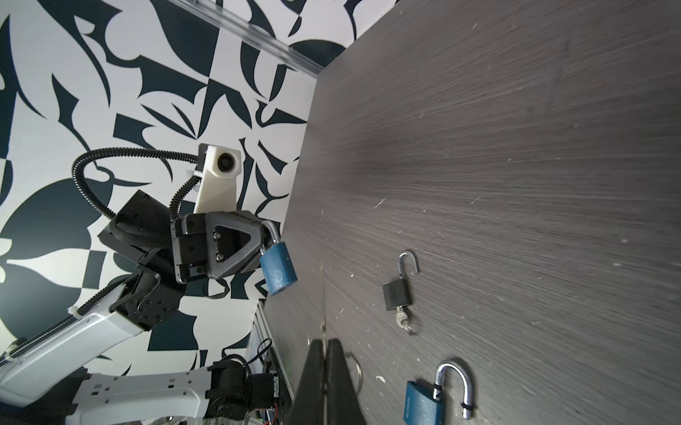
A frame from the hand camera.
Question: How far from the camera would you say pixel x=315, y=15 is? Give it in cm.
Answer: 56.0cm

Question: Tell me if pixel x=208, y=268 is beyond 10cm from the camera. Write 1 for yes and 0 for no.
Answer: 1

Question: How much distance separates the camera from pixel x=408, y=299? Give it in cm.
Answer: 27.0cm

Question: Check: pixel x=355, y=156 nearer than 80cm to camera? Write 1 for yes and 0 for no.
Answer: 1

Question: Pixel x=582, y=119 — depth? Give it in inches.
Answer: 6.9in

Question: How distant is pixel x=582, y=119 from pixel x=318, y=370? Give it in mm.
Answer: 242mm

